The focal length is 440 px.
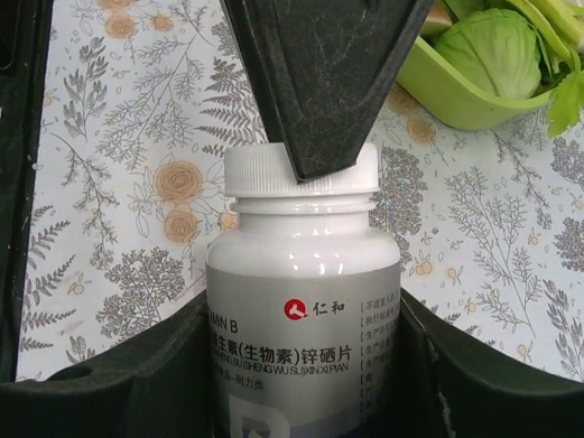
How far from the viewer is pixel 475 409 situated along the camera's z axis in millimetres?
62

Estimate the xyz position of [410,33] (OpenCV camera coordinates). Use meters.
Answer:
(0.024, -0.037, 0.088)

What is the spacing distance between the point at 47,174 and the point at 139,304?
135 mm

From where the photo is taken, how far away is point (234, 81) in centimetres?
42.9

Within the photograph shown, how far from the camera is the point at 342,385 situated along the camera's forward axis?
3.78 inches

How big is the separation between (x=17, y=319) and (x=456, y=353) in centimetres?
34.0

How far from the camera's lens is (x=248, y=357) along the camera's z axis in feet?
0.321

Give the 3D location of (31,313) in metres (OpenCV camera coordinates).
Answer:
(-0.191, 0.070, 0.328)

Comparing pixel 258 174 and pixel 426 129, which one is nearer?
pixel 258 174

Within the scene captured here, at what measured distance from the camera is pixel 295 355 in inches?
3.71

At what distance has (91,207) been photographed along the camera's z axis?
0.363m

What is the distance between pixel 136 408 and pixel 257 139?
0.354 metres

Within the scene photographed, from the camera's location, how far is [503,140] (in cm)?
44.8

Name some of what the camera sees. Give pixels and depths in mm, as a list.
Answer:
- green bowl (455, 98): 387 mm
- grey pill bottle (302, 344): 94 mm

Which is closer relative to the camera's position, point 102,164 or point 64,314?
point 64,314

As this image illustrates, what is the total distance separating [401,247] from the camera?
1.272ft

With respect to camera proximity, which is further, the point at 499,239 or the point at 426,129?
the point at 426,129

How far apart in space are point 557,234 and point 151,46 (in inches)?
16.99
